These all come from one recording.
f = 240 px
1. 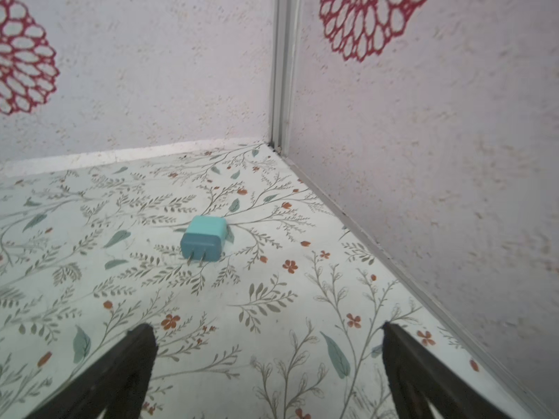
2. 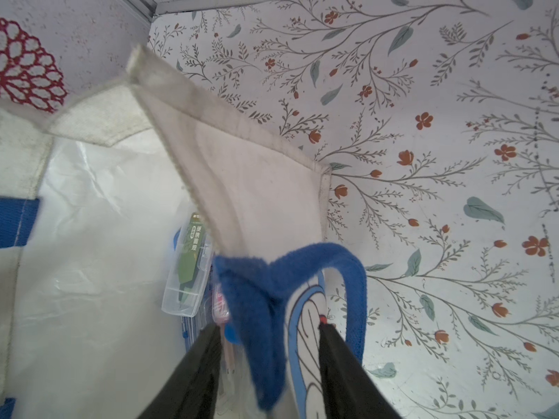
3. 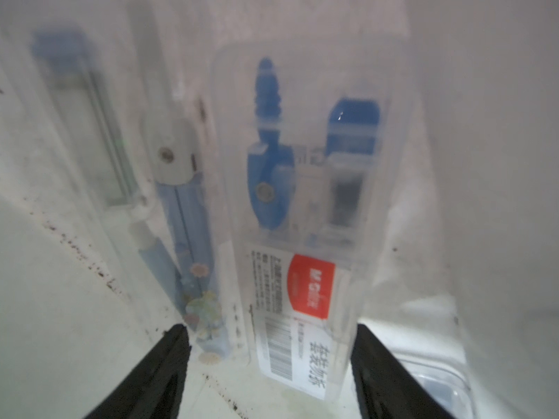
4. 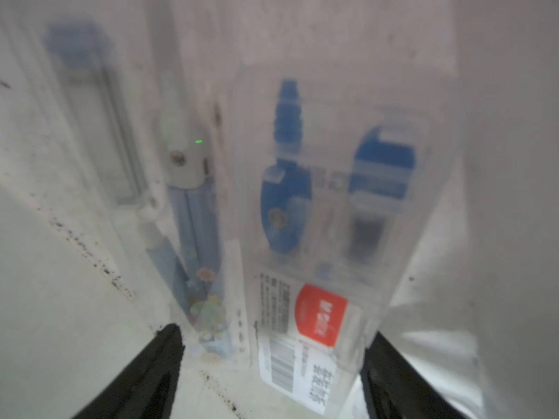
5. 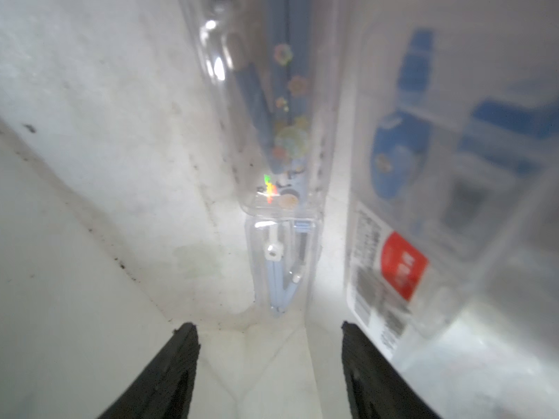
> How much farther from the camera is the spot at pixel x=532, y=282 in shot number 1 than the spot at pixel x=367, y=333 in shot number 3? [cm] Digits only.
13.1
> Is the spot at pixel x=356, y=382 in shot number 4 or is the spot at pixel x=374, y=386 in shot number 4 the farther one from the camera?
spot at pixel x=356, y=382 in shot number 4
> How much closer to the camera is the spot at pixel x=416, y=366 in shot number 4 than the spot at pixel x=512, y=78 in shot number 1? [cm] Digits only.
6.3
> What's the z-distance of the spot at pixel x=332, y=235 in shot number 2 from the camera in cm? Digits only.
28.6
